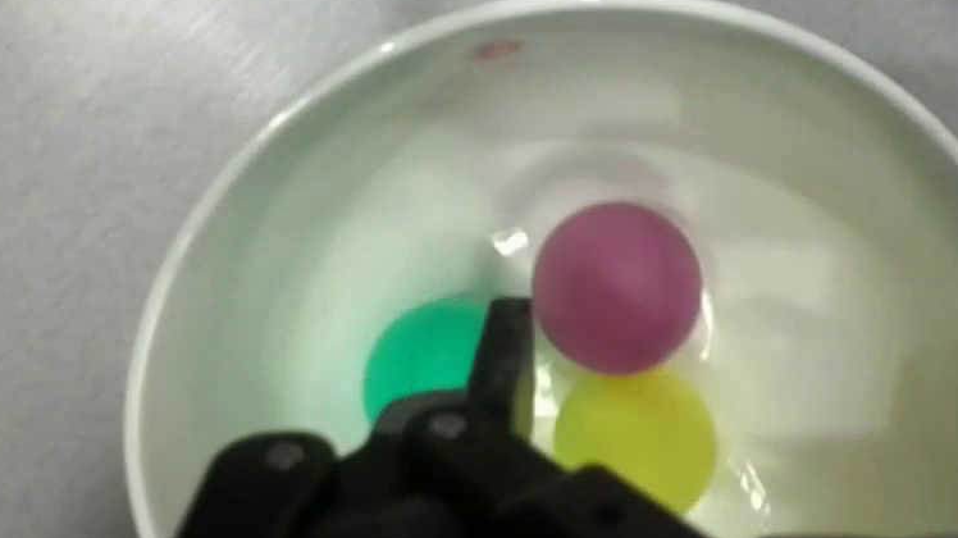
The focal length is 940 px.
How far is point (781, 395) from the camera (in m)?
0.232
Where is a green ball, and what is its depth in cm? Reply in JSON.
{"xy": [423, 351], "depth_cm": 21.3}
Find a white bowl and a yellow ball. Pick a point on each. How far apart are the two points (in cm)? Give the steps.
White bowl: at (560, 101), depth ≈ 19.9 cm
Yellow ball: at (633, 419), depth ≈ 21.1 cm
Gap across the image ≈ 7.2 cm
Depth gap = 21.1 - 19.9 = 1.2 cm
Distance = √(gap across the image² + depth gap²) = √(7.2² + 1.2²) = 7.3 cm
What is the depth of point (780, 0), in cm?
23.4
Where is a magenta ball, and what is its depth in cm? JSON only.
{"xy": [616, 265], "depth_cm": 19.8}
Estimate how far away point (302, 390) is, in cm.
21.7
